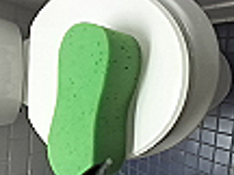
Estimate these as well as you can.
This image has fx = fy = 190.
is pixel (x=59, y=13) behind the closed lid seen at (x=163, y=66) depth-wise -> yes
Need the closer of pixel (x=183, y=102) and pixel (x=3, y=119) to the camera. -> pixel (x=183, y=102)
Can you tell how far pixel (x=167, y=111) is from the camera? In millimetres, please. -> 240 mm
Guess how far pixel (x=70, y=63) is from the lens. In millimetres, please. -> 282 mm
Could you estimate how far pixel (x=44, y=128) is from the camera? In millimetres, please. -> 481 mm
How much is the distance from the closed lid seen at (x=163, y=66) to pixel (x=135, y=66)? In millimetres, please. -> 39 mm
